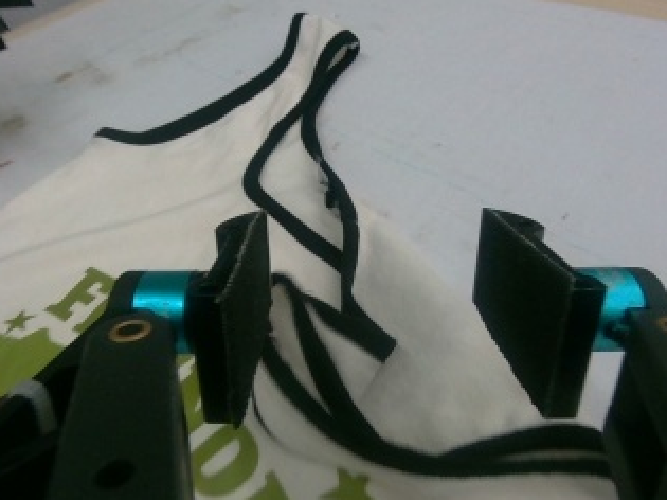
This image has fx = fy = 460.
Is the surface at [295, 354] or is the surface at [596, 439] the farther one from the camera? The surface at [295, 354]
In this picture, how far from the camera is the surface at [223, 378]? 7.9 centimetres
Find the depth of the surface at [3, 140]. 32.7 centimetres
